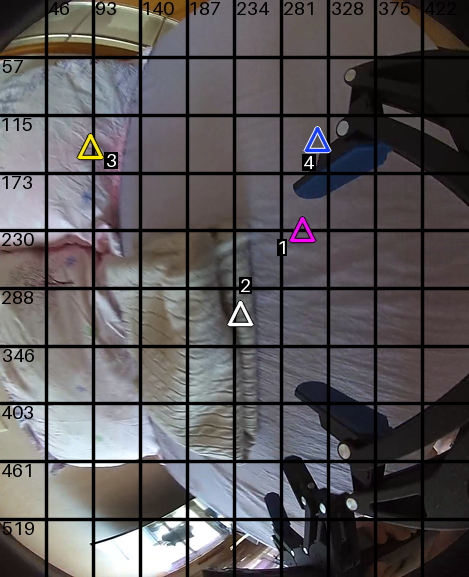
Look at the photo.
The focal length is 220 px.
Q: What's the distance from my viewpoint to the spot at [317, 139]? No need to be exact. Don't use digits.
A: Eleven centimetres
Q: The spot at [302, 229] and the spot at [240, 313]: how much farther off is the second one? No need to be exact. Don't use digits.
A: Three centimetres
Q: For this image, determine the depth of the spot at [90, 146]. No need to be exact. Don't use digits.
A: Twenty-six centimetres
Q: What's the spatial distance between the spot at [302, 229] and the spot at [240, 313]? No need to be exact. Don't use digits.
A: Seven centimetres
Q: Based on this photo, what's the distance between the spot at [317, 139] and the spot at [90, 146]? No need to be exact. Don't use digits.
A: Thirty-seven centimetres
